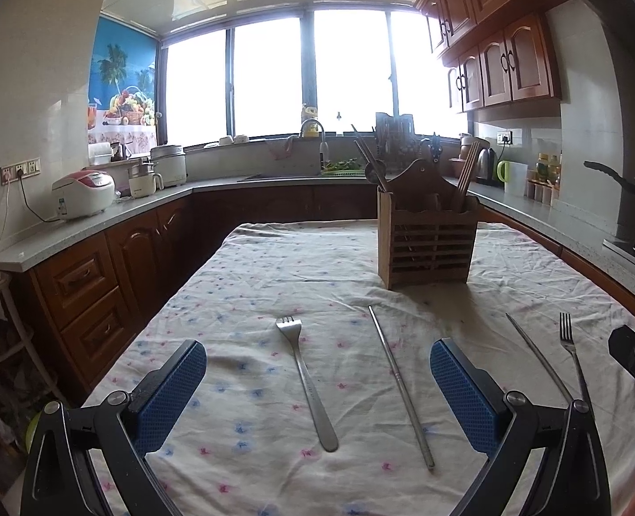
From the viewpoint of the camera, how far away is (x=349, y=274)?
0.434m

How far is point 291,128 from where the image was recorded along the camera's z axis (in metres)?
1.986

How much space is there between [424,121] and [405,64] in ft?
1.702

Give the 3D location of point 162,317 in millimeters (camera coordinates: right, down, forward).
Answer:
(-210, 80, 324)

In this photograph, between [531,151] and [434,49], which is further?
[434,49]

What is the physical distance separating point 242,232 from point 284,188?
2.662ft

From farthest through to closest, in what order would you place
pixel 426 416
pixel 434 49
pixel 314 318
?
pixel 434 49
pixel 314 318
pixel 426 416

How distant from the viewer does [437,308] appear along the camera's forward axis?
1.083ft

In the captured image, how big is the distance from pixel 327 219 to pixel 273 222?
0.296 meters

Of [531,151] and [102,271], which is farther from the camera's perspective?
[531,151]

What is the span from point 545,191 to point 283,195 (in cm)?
130.6

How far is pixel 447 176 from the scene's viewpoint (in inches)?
66.06

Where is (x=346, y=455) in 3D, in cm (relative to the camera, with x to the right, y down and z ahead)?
(2.1, 14.1, 15.7)

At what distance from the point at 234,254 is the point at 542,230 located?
78.7 cm

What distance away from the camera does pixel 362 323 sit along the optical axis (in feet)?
1.029

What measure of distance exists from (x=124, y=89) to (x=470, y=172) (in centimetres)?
226.6

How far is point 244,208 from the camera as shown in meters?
1.474

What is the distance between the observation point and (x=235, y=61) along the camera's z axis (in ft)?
5.881

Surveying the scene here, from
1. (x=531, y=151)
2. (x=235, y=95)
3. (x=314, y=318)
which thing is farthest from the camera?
(x=235, y=95)

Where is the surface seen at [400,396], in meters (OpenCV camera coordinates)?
(0.071, 0.119, 0.207)

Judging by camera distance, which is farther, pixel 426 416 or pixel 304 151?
pixel 304 151

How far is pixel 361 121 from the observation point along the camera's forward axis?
1.905 metres

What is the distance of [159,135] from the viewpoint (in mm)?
1961
